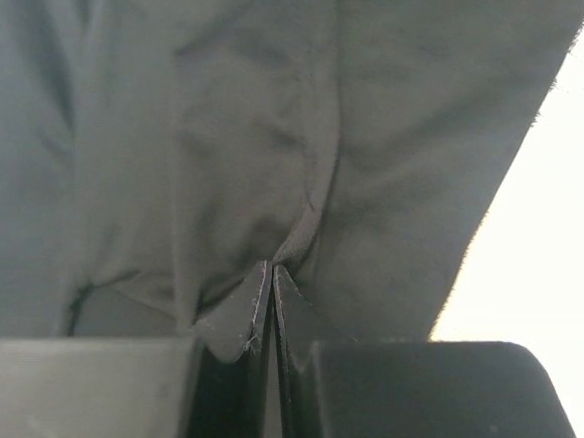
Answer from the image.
| point (x=264, y=200) camera range (centimetres) | 16.5 |
| point (x=371, y=100) z distance from camera (centimetres) | 16.4 |
| point (x=425, y=66) depth (from camera) (centimetres) | 16.2 |
| camera range to point (x=490, y=102) (centimetres) | 15.7 |
| depth to point (x=7, y=314) (centimetres) | 18.4 |
| point (x=79, y=1) camera range (centimetres) | 18.0 |
